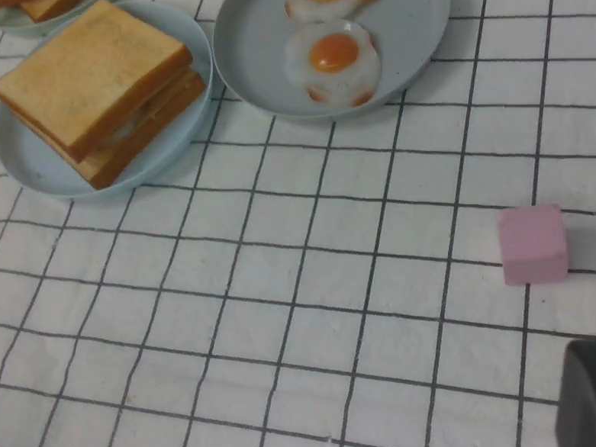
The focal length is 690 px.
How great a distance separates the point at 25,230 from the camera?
53.4 cm

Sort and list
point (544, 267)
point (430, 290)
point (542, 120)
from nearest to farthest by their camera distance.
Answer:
point (544, 267), point (430, 290), point (542, 120)

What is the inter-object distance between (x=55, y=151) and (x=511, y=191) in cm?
35.1

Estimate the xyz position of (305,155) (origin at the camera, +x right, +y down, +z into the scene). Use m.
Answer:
(0.005, -0.048, 0.492)

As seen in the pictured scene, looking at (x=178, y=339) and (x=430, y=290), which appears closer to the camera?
(x=430, y=290)

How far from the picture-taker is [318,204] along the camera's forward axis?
470mm

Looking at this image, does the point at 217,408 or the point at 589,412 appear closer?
the point at 589,412

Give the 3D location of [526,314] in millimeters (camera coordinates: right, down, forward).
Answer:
(132, 53, 392)

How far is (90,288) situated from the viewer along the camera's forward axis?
49.2 cm

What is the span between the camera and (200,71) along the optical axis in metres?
0.554

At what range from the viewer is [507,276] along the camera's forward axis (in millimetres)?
392

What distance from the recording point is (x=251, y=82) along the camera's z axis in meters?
0.534

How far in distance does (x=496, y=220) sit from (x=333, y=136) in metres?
0.133

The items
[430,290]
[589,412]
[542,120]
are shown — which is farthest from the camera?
[542,120]

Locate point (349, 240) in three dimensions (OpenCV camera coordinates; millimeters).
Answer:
(33, 11, 450)

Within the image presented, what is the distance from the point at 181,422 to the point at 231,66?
270 millimetres

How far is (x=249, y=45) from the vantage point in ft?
1.818

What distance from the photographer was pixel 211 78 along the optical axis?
52.5cm

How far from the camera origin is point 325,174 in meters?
0.480

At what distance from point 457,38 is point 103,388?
0.345 m

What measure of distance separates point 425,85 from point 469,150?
6.5 centimetres

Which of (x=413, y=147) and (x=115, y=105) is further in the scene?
(x=115, y=105)

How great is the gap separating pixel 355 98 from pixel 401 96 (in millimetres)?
32
